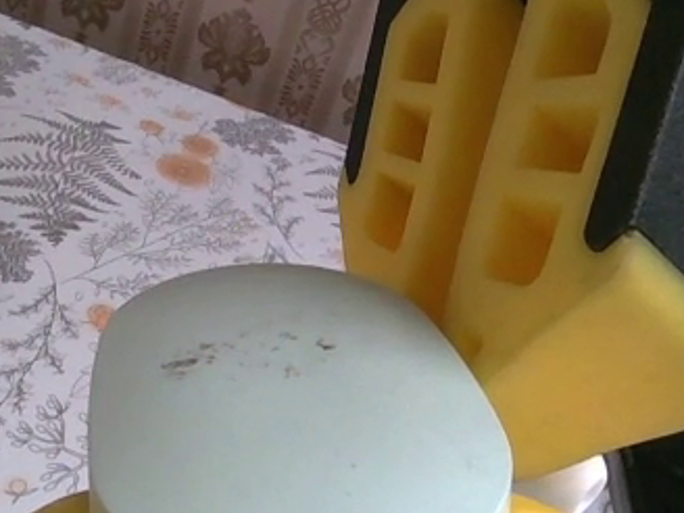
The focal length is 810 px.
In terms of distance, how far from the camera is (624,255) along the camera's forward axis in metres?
0.08

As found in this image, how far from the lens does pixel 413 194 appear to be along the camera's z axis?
116mm

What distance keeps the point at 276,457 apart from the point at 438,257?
0.161ft

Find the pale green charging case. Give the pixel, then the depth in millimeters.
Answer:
(301, 445), 70 millimeters

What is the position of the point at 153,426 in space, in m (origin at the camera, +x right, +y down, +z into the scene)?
(-0.017, 0.015, 0.070)

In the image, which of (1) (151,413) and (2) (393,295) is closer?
(1) (151,413)

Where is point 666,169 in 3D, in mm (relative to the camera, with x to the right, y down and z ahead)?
(31, -8, 81)

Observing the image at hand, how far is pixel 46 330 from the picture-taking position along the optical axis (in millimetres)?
410

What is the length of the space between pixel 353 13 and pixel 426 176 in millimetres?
625

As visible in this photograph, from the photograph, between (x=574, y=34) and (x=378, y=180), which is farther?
(x=378, y=180)

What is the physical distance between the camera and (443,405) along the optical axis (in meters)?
0.08

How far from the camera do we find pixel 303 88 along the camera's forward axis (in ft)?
2.44

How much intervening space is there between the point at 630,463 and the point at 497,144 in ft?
1.44

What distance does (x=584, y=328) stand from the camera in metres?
0.09

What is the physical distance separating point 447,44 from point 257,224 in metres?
0.45

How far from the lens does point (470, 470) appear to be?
0.230ft

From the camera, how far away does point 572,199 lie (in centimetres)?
8.8
